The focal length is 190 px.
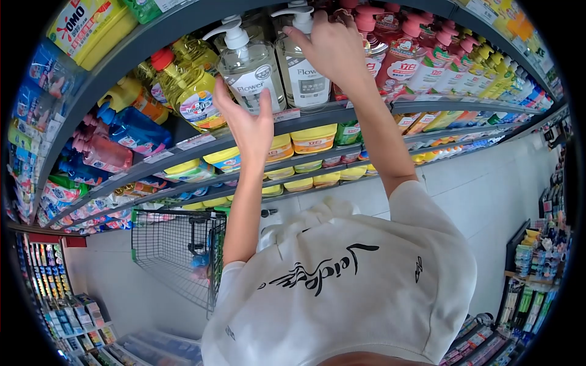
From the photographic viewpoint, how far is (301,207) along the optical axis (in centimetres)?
145.6

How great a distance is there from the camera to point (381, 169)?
0.340 meters

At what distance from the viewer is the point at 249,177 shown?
0.989 feet

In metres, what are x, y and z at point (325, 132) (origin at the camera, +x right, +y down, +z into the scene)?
(0.101, -0.158, 0.566)

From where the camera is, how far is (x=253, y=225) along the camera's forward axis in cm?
36.0

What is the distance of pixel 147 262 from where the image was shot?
90.4 cm

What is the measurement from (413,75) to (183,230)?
1563 millimetres

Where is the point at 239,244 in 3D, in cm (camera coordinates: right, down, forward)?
(-10.6, 12.2, 34.6)

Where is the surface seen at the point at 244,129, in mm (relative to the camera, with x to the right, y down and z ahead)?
(-72, -80, 264)

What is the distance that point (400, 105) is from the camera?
1.344 feet

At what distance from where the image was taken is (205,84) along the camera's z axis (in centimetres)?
27.3

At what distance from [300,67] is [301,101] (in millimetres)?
95

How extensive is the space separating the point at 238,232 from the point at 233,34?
34.0 centimetres

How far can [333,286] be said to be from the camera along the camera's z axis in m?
0.221

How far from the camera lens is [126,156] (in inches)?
16.88

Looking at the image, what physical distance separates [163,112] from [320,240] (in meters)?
0.539
